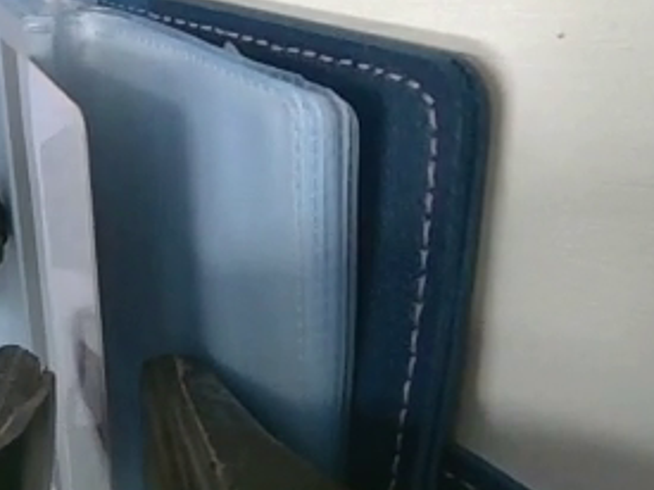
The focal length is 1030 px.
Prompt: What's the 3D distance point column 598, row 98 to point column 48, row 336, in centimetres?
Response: About 11 centimetres

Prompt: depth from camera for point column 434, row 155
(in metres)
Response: About 0.11 metres

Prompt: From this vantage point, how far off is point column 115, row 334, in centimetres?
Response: About 16 centimetres

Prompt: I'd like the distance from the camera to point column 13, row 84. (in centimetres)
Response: About 17 centimetres

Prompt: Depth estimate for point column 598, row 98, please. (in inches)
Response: About 4 inches

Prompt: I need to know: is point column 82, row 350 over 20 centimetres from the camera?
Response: No

